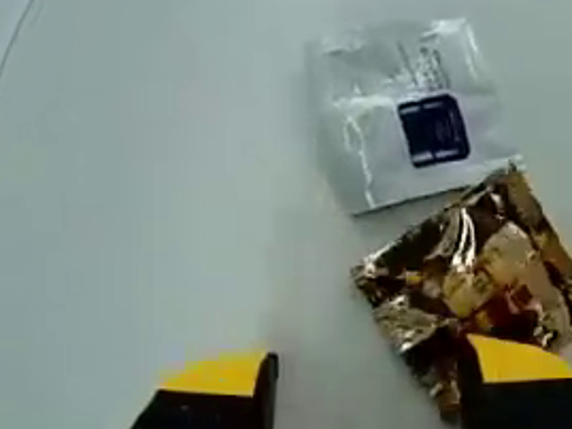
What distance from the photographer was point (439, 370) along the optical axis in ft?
0.396

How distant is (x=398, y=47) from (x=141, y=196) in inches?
4.03

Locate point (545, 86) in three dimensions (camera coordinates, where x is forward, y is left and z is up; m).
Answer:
(0.138, -0.094, 0.045)

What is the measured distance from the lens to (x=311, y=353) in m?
0.130

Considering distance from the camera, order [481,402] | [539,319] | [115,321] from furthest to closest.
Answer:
[115,321], [539,319], [481,402]

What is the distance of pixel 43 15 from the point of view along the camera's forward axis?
0.544 ft

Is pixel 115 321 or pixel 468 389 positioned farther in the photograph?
pixel 115 321

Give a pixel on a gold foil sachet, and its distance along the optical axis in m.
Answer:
(481, 279), 0.122 m

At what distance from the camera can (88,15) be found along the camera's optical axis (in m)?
0.163

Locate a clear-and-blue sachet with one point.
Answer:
[407,113]

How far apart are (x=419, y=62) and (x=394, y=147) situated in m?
0.034

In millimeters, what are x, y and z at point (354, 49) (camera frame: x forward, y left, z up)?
(147, -23, 57)

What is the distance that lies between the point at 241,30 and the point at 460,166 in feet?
0.299

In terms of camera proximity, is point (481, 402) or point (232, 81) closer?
point (481, 402)

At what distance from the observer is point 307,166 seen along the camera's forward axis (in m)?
0.141

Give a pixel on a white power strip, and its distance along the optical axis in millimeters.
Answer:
[9,3], 171 millimeters

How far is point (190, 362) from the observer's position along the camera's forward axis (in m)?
0.133

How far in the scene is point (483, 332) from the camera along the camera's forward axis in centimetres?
11.9

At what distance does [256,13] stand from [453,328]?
5.02 inches

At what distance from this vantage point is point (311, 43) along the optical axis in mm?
150
